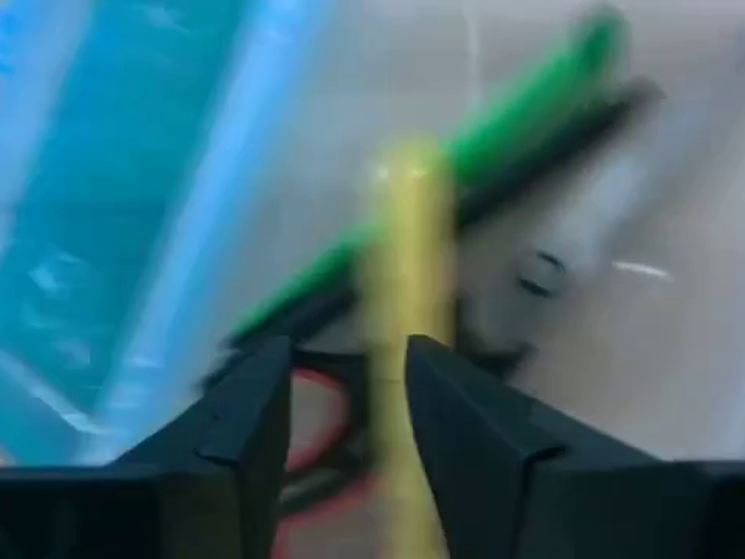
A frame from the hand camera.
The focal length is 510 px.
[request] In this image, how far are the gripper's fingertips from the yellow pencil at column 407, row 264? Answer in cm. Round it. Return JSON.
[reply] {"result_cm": 3}
